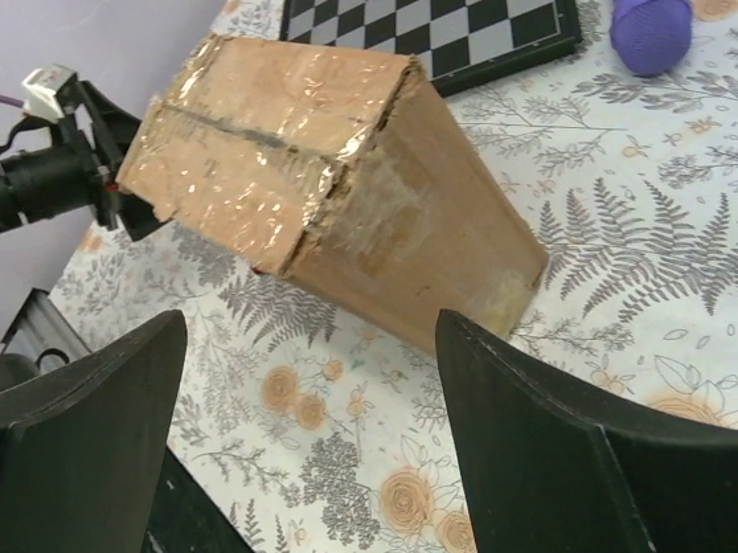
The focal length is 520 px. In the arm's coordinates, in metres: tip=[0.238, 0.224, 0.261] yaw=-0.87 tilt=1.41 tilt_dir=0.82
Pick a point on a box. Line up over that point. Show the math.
Box: at (322, 163)
Where the gripper would land: (536, 441)
Offset right in the image ≈ -0.013 m
Offset up in the image ≈ 0.080 m
Image right, in the arm's axes = (cos(yaw), sin(yaw)) = (cos(-0.87), sin(-0.87)) = (0.645, -0.764)
Image up, in the arm's axes = (-sin(yaw), cos(yaw)) = (0.764, 0.645)
Move = offset right × image right + offset up × image up = -0.013 × (0.645, -0.764) + 0.080 × (0.764, 0.645) = (0.053, 0.062) m
Target = tip + move = (0.238, 0.224) + (0.053, 0.062) = (0.291, 0.286) m
Distance to move = √(0.053² + 0.062²) = 0.082 m
Lined up to begin with (within 0.02 m)? 0.082 ≥ 0.02, so no
